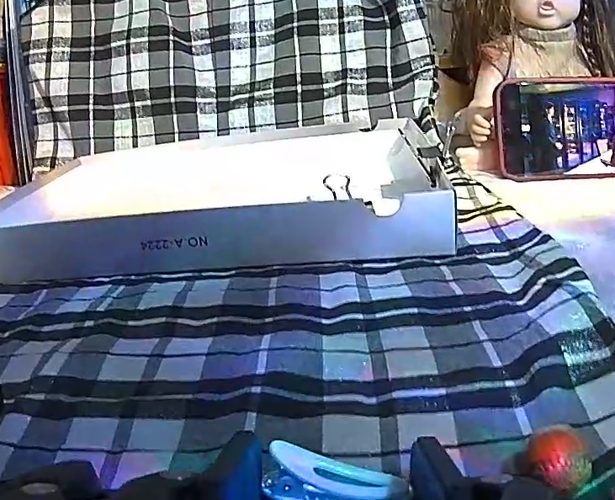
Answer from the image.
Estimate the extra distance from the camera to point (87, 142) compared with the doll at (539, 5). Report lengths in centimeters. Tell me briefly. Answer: Looks like 8.8 cm.
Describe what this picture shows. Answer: A shallow white box with a binder clip on its edge sits on black, white and grey plaid cloth, with a doll and a phone in a red case behind it and a small reddish ball in front.
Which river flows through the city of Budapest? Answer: The Danube
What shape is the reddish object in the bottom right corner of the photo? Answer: It is round, like a small ball.
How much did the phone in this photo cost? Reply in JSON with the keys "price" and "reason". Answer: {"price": null, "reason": "The photo can't show what the phone cost."}
